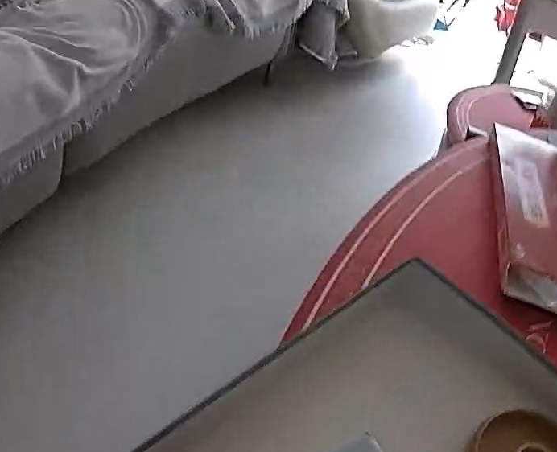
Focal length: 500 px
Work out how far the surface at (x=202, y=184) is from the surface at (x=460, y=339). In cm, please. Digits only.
96.5

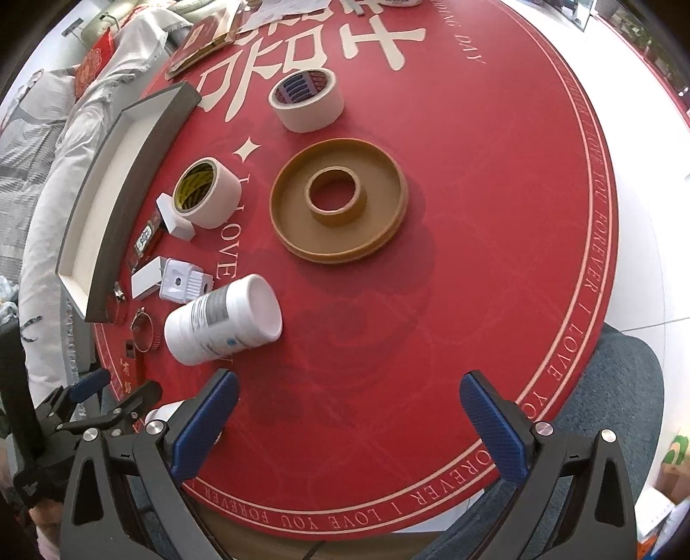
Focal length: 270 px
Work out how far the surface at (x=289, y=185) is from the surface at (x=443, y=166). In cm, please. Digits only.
10.3

